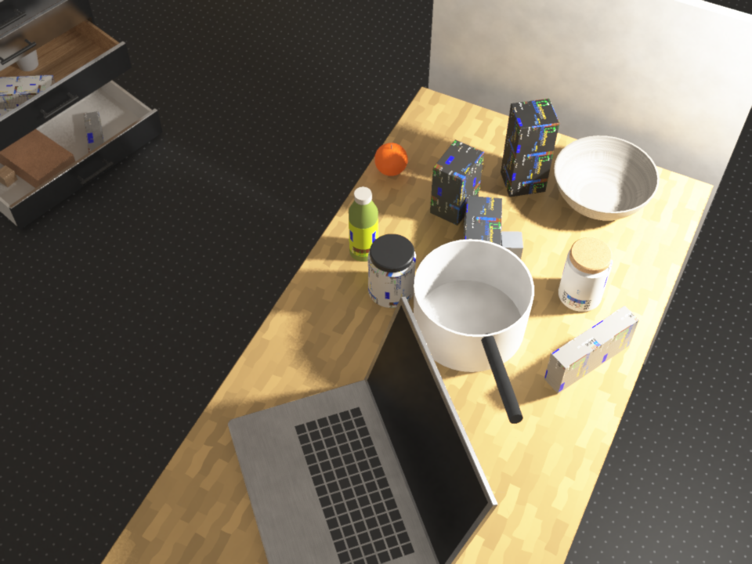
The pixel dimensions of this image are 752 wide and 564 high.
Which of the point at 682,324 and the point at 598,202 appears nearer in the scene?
the point at 598,202

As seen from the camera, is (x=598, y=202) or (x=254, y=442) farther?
(x=598, y=202)

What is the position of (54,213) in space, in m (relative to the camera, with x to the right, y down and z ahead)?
(-0.921, -0.196, 2.920)

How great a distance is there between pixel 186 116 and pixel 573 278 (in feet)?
5.771

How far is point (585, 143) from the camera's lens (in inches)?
77.54

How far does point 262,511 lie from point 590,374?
1.955ft

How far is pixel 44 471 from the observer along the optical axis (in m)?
2.444

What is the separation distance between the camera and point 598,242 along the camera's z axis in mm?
1742

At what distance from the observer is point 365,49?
3334mm

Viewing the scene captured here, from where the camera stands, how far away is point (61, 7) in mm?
2843

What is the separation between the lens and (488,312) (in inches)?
71.03

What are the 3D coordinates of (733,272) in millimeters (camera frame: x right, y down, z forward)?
(983, -27, 2803)

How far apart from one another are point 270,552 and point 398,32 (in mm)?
2238

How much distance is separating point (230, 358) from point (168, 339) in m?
0.176

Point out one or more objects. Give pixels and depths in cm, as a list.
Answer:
- laptop (366,465): 161.8 cm
- bowl (605,177): 198.9 cm

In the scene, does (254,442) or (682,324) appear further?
(682,324)

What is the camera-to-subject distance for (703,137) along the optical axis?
1.992 m

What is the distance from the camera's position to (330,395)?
66.73 inches
